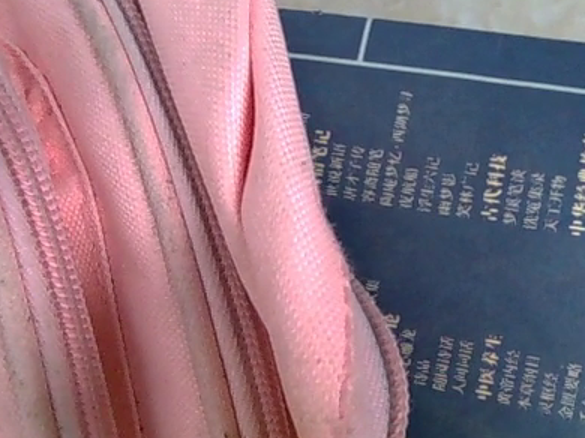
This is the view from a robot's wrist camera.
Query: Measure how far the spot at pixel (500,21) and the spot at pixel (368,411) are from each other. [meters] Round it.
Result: 0.32
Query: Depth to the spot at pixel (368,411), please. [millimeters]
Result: 70
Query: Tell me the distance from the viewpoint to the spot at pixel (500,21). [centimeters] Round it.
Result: 34
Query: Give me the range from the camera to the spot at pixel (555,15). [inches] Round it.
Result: 13
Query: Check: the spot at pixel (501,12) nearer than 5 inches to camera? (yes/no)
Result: no
